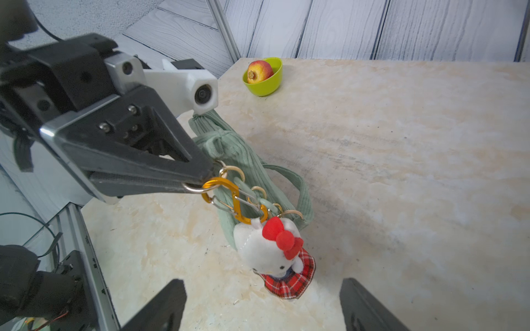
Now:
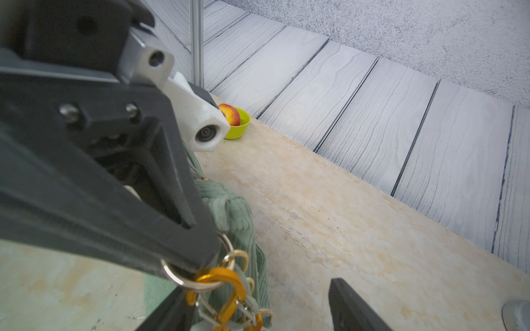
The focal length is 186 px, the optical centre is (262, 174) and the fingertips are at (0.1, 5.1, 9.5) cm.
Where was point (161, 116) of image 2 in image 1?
[151, 102]
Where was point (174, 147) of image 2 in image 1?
[166, 118]
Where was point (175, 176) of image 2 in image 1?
[173, 136]
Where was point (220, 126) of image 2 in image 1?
[209, 83]
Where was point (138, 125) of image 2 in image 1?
[141, 115]
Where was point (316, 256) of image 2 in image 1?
[374, 175]
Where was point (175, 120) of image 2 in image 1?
[161, 100]
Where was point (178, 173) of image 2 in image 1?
[173, 133]
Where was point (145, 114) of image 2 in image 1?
[141, 107]
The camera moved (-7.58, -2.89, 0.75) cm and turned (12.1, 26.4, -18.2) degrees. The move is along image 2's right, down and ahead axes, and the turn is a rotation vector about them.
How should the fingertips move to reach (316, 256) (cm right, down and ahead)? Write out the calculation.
Same point in image 1: (374, 175)
Lens distortion: small
Without the rotation = (374, 175) rotated by (-12.1, -26.4, 18.2) degrees = (269, 231)
Shift in x = 269 - 316 = -47 px
Pixels from centre = 269 - 262 = 7 px
Depth = (focal length * move right - pixels from centre * move ahead) / shift = (186 * (-7.58) - 7 * 0.75) / (-47) = (-1409.88 - 5.25) / (-47) = -1415.13 / (-47) = 30.1 cm
Right of the camera: about 8.8 cm
Down from the camera: about 12.3 cm
Offset = (right, down, depth) - fingertips = (8.8, 12.3, 30.1) - (0.1, 5.1, 9.5) = (8.7, 7.2, 20.6) cm
Between the fingers? no
